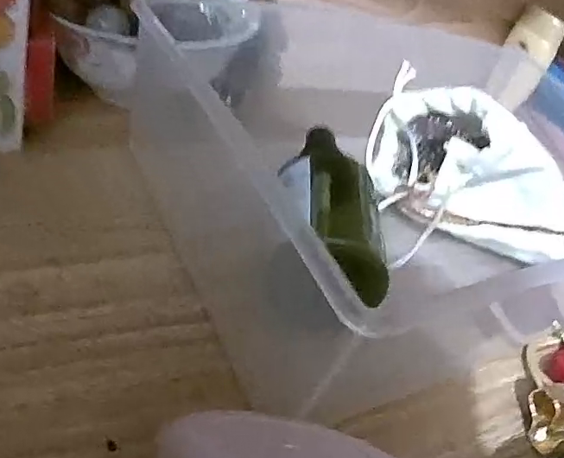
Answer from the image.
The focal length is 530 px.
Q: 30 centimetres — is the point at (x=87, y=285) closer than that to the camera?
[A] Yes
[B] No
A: A
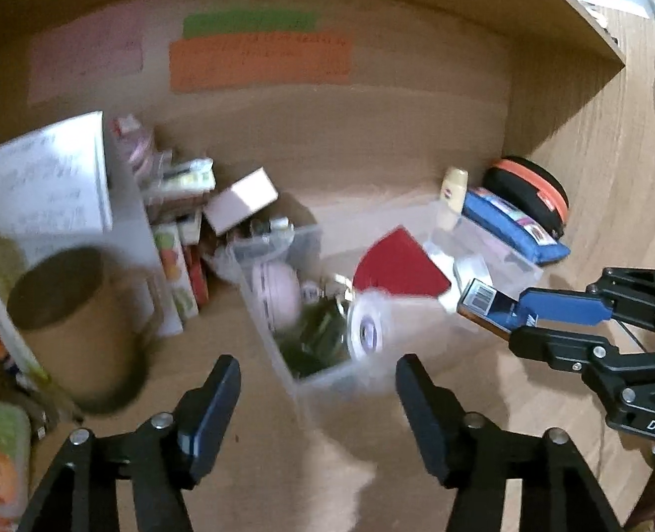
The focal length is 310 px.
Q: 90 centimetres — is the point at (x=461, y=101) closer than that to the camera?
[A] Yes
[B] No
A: A
